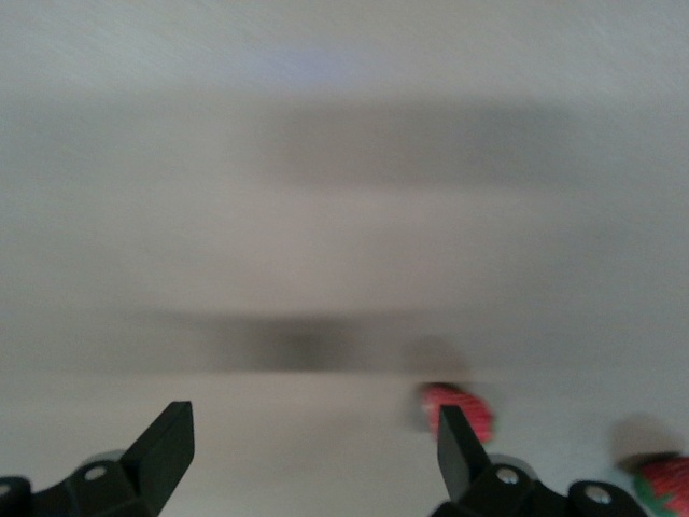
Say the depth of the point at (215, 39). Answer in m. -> Maybe 0.152 metres.
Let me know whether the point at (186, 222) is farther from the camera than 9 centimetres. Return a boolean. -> true
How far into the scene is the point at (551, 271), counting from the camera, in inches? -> The camera is 7.6 inches from the point at (551, 271).
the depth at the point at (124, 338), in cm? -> Estimated at 20.1 centimetres.
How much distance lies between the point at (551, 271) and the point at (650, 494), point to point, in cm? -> About 15.1 centimetres.
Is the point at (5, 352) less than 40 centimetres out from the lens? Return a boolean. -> true
